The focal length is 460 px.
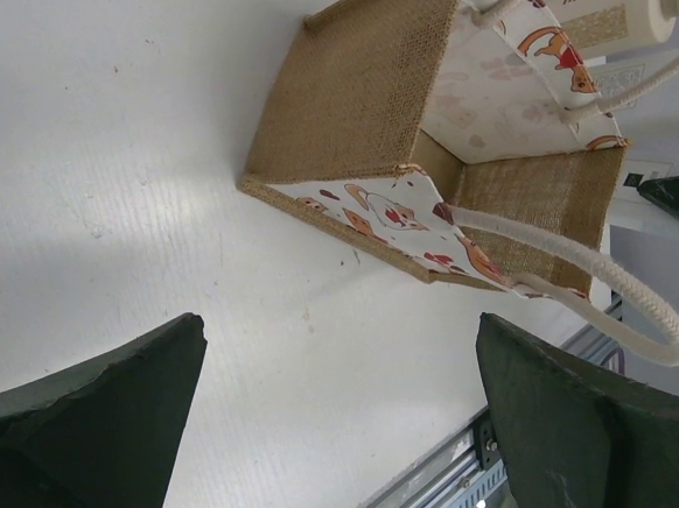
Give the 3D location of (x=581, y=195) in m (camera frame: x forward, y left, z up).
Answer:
(0.348, -0.185, 0.045)

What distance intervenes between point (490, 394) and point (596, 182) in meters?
0.28

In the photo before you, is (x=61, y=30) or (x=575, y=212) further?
(x=575, y=212)

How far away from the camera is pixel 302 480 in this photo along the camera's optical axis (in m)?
0.37

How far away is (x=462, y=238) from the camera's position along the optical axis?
225mm

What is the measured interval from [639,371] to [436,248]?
2.275 ft

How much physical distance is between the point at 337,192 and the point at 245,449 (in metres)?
0.21

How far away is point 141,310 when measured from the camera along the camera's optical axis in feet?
0.93

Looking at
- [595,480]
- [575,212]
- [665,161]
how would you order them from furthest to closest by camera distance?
1. [665,161]
2. [575,212]
3. [595,480]

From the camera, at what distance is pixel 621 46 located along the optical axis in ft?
1.46

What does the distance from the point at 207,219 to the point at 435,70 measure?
0.17 meters

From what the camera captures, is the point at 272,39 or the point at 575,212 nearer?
the point at 272,39

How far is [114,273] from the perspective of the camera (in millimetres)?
273

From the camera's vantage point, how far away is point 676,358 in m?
0.19

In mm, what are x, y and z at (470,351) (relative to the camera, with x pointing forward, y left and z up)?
(501, -145, -107)

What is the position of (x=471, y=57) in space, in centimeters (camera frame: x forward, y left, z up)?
(30.2, -8.7, 12.9)

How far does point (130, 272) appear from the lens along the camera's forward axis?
0.913 feet

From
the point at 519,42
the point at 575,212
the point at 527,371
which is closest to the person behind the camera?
the point at 527,371

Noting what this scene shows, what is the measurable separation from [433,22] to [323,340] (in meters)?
0.25

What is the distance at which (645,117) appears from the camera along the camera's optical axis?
0.43 meters

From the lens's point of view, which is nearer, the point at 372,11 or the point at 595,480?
the point at 595,480

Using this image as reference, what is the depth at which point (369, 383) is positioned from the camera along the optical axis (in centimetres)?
40.9

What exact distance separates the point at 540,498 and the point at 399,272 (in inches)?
12.90
